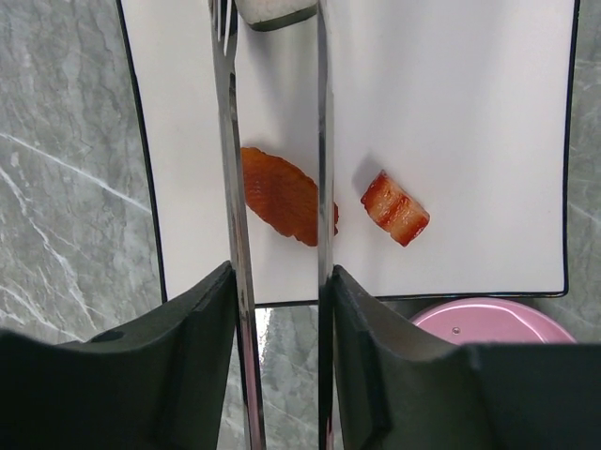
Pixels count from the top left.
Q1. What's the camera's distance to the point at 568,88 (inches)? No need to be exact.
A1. Around 7 inches.

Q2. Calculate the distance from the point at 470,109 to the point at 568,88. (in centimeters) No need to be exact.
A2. approx 5 centimeters

